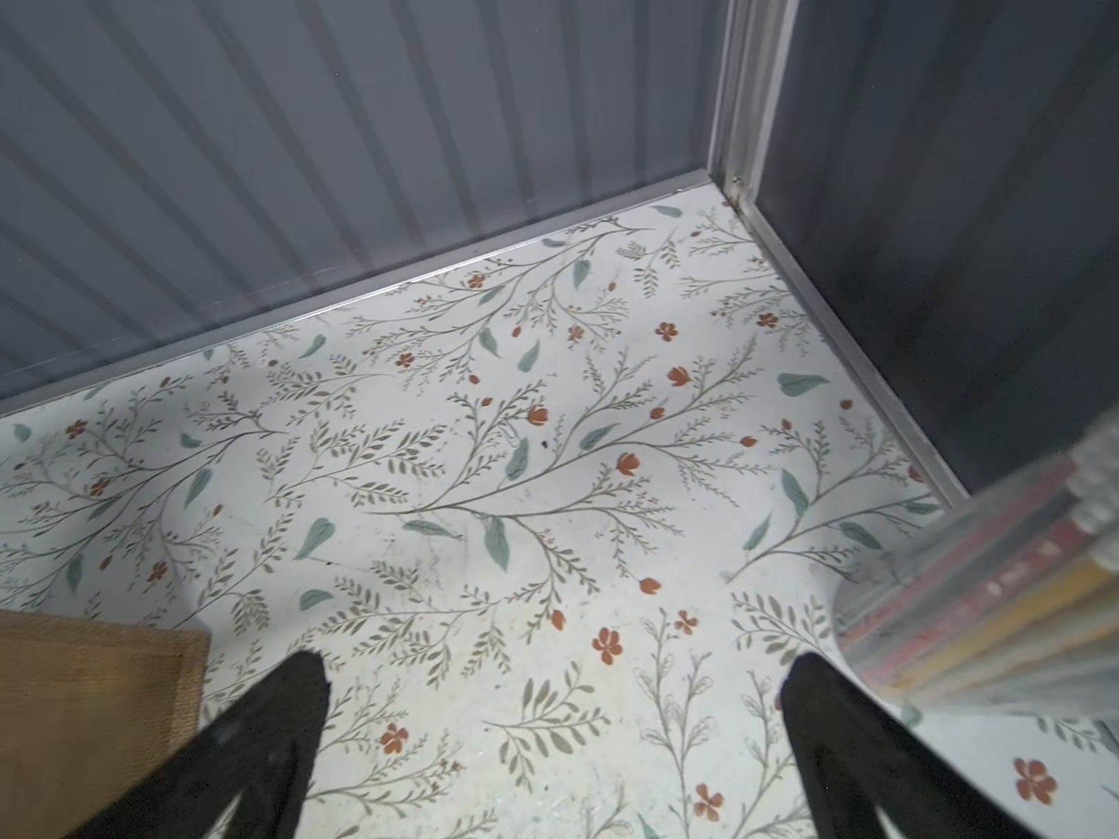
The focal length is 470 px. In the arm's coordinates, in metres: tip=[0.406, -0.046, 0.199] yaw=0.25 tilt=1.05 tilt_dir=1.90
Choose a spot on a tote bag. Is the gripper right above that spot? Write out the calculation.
Tote bag: at (54, 698)
Going straight down, the gripper lands at: (613, 721)
Error right in the picture: about -0.265 m
Error up in the picture: about 0.004 m
Picture right, in the arm's axes = (cos(yaw), sin(yaw)) = (cos(0.25), sin(0.25)) = (0.969, 0.247)
Picture up, in the arm's axes = (-sin(yaw), cos(yaw)) = (-0.247, 0.969)
Move = error right * picture right + error up * picture up = -0.265 * (0.969, 0.247) + 0.004 * (-0.247, 0.969) = (-0.258, -0.062) m
New position = tip + move = (0.406, -0.046) + (-0.258, -0.062) = (0.148, -0.108) m
Length of the move = sqrt((-0.258)^2 + (-0.062)^2) = 0.265 m
Lined up (within 0.02 m)? 0.265 >= 0.02, so no
